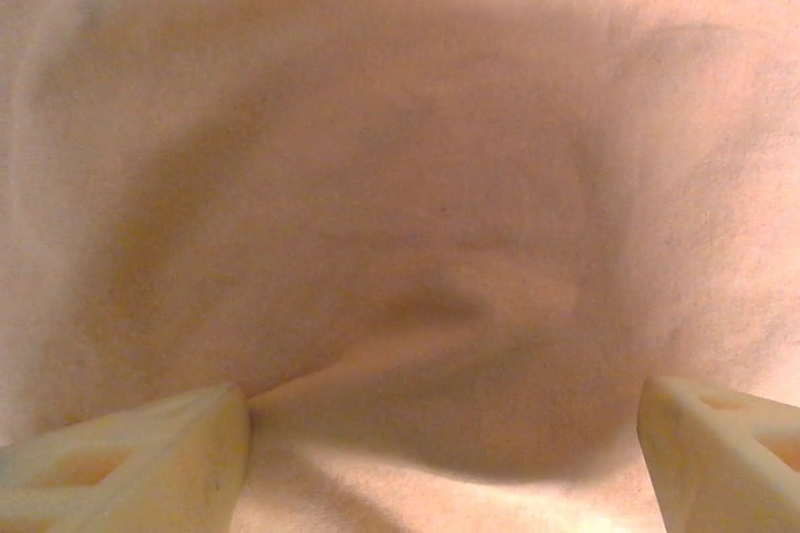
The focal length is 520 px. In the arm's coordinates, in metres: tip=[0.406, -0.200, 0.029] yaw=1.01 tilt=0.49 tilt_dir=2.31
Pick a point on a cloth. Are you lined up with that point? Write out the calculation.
Cloth: at (427, 167)
Going straight down, the gripper lands at: (436, 385)
Offset right in the picture ≈ -0.001 m
Offset up in the picture ≈ 0.043 m
Picture right, in the arm's axes = (cos(yaw), sin(yaw)) = (cos(1.01), sin(1.01)) = (0.532, 0.847)
Picture up, in the arm's axes = (-sin(yaw), cos(yaw)) = (-0.847, 0.532)
Move = offset right * picture right + offset up * picture up = -0.001 * (0.532, 0.847) + 0.043 * (-0.847, 0.532) = (-0.037, 0.022) m
Target = tip + move = (0.406, -0.200) + (-0.037, 0.022) = (0.369, -0.178) m
Length of the move = sqrt((-0.037)^2 + 0.022^2) = 0.043 m
Lined up (within 0.02 m)? 0.043 >= 0.02, so no
